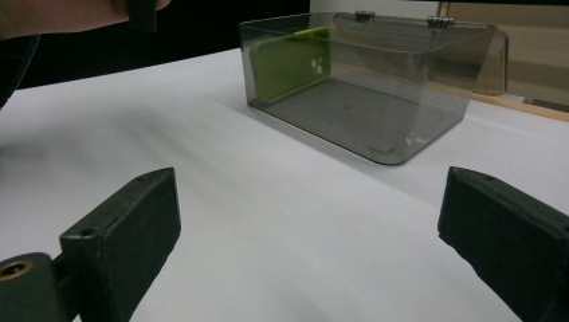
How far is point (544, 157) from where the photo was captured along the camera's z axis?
10.34 inches

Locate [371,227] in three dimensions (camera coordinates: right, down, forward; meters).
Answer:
(0.059, 0.045, 0.198)

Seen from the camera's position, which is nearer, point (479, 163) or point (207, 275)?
point (207, 275)

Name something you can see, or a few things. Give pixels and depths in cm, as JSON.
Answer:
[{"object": "box", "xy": [376, 101], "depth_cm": 23.3}]

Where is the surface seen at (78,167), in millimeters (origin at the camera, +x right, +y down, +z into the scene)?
(-192, 6, 271)

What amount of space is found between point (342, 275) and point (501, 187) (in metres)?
0.107

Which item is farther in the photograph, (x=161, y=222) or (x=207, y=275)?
(x=207, y=275)

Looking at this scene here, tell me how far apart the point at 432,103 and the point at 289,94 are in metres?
0.139

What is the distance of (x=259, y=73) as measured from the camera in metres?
0.337

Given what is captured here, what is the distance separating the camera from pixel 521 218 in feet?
0.229

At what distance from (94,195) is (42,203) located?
38 millimetres

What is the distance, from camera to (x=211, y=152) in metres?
0.288

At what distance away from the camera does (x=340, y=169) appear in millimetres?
257

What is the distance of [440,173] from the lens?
0.811 ft

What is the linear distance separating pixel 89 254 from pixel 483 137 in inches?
13.56

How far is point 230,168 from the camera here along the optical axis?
263 millimetres

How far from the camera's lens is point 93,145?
30.5 centimetres

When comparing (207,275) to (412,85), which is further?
(412,85)
